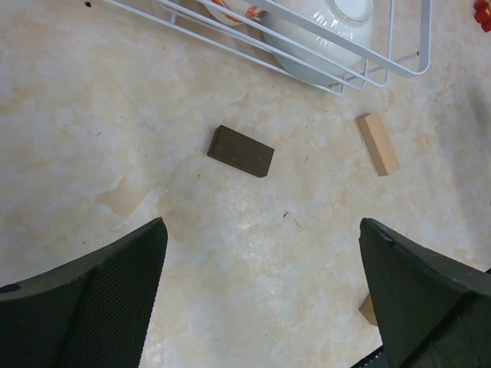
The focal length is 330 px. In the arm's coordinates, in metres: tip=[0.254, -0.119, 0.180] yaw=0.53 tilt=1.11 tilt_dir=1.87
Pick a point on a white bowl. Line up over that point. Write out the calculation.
White bowl: pixel (344, 15)
Going straight down, the gripper lands at: (185, 236)
Error right in the image ≈ 0.109 m
Error up in the image ≈ 0.192 m
Image right, in the arm's axes = (cos(yaw), sin(yaw)) = (cos(0.53), sin(0.53)) = (0.863, 0.506)
Image up, in the arm's axes = (-sin(yaw), cos(yaw)) = (-0.506, 0.863)
Move = error right × image right + error up × image up = 0.109 × (0.863, 0.506) + 0.192 × (-0.506, 0.863) = (-0.003, 0.221) m
New position = tip + move = (0.254, -0.119) + (-0.003, 0.221) = (0.251, 0.102) m
Distance to move = √((-0.003)² + 0.221²) = 0.221 m
Lined up before the move (within 0.02 m)? 0.221 ≥ 0.02, so no
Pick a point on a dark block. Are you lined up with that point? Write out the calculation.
Dark block: pixel (236, 149)
Going straight down, the gripper lands at: (185, 236)
Error right in the image ≈ 0.040 m
Error up in the image ≈ 0.082 m
Image right, in the arm's axes = (cos(yaw), sin(yaw)) = (cos(0.53), sin(0.53)) = (0.863, 0.506)
Image up, in the arm's axes = (-sin(yaw), cos(yaw)) = (-0.506, 0.863)
Move = error right × image right + error up × image up = 0.040 × (0.863, 0.506) + 0.082 × (-0.506, 0.863) = (-0.007, 0.091) m
New position = tip + move = (0.254, -0.119) + (-0.007, 0.091) = (0.247, -0.028) m
Distance to move = √((-0.007)² + 0.091²) = 0.091 m
Lined up (within 0.02 m)? 0.091 ≥ 0.02, so no
